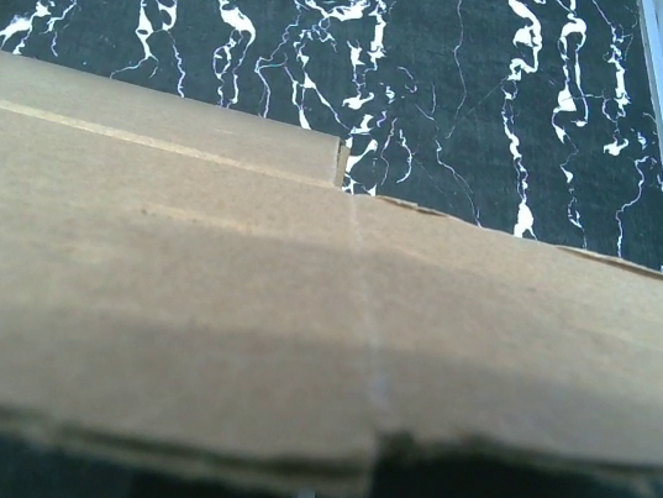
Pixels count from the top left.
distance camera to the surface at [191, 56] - 33 cm
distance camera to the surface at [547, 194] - 33 cm
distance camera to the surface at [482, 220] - 31 cm
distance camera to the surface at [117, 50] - 32 cm
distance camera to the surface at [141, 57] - 32 cm
